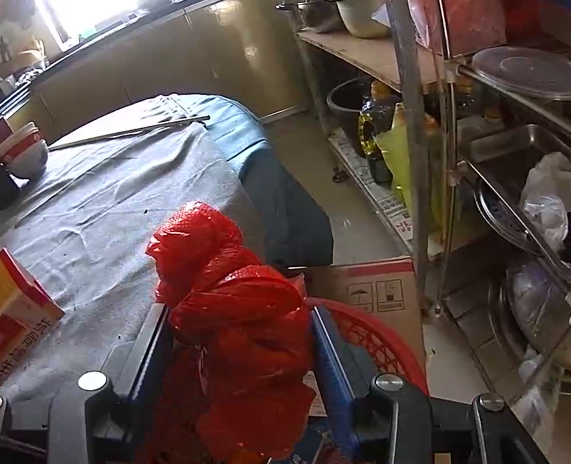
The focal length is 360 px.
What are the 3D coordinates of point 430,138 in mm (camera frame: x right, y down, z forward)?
(246, -152, 557)

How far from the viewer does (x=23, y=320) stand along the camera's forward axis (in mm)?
172

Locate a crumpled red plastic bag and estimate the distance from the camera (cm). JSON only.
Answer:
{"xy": [233, 308], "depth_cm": 10.7}

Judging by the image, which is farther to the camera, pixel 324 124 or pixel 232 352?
pixel 324 124

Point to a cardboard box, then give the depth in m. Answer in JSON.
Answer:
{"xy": [374, 285], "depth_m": 0.483}

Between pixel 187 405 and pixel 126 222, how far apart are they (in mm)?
232

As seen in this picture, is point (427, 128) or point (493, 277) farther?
point (493, 277)

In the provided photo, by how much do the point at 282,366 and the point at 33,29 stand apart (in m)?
2.51

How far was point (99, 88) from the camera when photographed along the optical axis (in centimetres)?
149.7

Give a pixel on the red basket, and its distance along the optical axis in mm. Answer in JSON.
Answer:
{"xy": [380, 343], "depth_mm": 292}

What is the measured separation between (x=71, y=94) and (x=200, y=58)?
0.68 metres

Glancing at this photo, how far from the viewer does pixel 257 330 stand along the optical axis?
10.8 centimetres

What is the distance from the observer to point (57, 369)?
0.878 ft

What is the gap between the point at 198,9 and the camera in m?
1.38

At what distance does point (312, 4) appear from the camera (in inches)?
32.61

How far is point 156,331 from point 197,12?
168.2 centimetres

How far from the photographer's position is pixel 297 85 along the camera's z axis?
5.512ft

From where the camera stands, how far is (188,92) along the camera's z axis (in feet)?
5.25

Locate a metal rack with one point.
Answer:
(562, 128)

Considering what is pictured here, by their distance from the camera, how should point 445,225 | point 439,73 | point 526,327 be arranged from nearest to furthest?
point 439,73
point 526,327
point 445,225

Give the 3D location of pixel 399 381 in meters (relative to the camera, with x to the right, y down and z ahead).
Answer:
(0.030, 0.038, 0.083)
